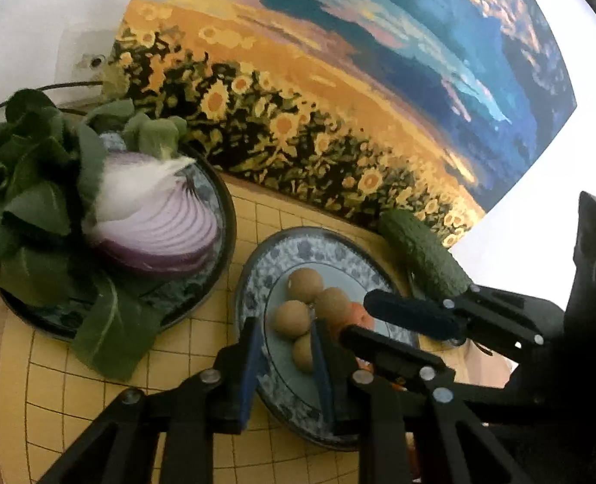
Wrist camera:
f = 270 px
The camera sees the surface at 283,126 at a depth of 0.212 m.
From where the picture was taken, the surface at 210,301 is about 0.157 m away.
The camera is separated from the surface at 309,64 by 0.174 m.
The surface at 303,422 sits 0.127 m from the camera.
The estimated depth of the surface at 403,352 from the camera is 0.105 m.
